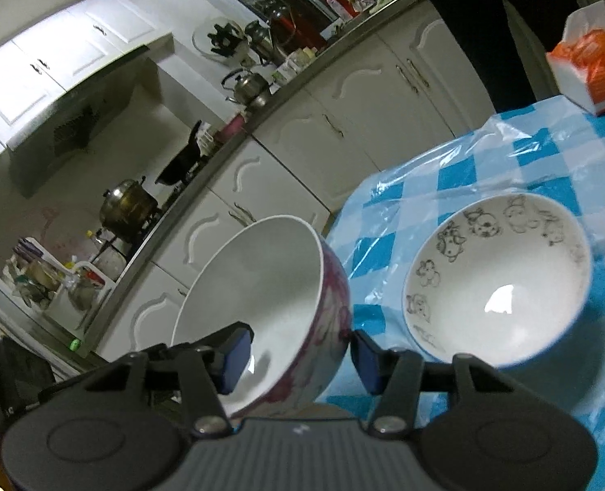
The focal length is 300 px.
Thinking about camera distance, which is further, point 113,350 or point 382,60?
point 382,60

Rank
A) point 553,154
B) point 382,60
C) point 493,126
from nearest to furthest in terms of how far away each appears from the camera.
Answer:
point 553,154, point 493,126, point 382,60

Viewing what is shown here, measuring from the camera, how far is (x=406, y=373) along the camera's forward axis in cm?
7.6

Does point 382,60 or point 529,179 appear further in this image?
point 382,60

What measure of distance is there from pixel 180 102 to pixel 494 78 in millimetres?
1578

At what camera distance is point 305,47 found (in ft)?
3.979

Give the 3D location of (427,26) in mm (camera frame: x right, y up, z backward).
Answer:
(392, 701, -720)

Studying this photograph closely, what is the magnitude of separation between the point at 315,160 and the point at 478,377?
1.314m

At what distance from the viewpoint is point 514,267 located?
0.163m

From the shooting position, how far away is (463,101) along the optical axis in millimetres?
860

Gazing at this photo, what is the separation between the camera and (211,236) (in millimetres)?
1093

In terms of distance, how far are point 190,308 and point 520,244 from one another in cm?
22.2

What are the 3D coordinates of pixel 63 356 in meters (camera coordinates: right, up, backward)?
(-0.625, -0.279, -0.574)

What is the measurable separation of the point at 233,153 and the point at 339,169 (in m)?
0.467

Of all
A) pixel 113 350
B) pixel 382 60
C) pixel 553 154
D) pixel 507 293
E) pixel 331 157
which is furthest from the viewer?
pixel 331 157

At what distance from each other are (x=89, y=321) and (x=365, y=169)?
118.2cm

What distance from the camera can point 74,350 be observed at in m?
0.661

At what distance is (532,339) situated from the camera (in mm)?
130

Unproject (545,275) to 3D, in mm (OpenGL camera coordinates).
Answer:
(145, -15, -138)

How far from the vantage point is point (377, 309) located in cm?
25.1

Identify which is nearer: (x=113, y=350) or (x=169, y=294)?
(x=113, y=350)

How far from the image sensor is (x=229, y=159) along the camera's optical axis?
1235 mm

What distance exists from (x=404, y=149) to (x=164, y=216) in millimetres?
924
